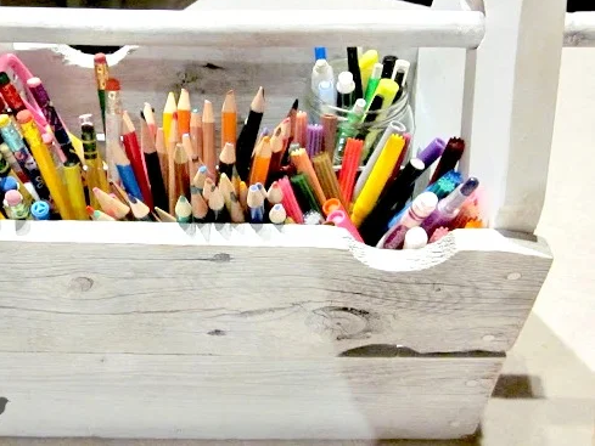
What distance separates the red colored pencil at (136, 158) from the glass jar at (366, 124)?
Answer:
~17.5 cm
